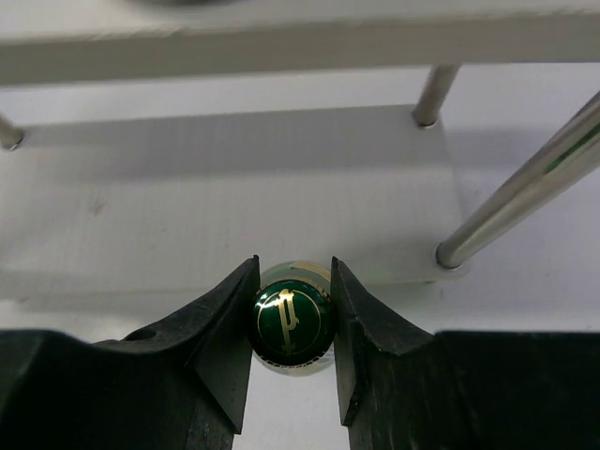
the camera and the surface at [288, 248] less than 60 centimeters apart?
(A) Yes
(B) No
(A) Yes
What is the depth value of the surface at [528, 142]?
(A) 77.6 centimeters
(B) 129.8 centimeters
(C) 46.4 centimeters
(C) 46.4 centimeters
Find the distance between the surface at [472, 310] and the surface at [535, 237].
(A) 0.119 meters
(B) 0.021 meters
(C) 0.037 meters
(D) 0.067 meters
(A) 0.119 meters
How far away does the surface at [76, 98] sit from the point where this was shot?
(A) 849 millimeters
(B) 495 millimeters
(B) 495 millimeters
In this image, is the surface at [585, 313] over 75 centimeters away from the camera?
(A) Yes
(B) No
(B) No
